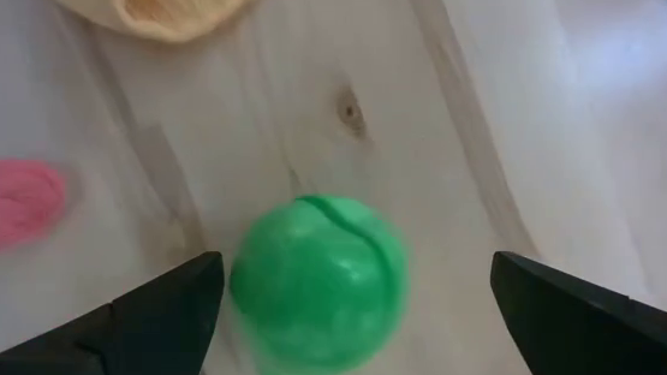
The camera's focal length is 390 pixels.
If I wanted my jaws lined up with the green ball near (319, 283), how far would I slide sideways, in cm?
1.4 centimetres left, roughly.
